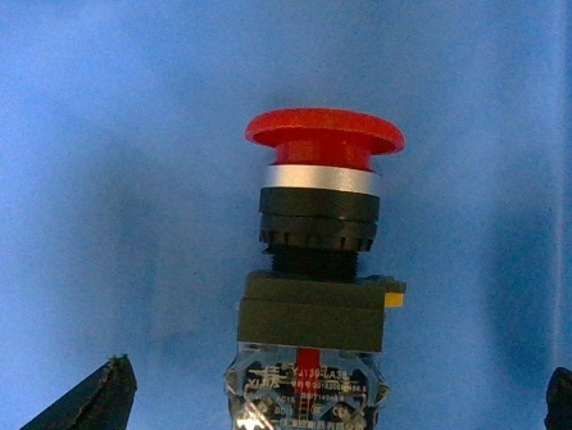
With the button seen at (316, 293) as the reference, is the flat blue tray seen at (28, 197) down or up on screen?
up
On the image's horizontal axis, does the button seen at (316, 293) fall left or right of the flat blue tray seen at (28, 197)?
right
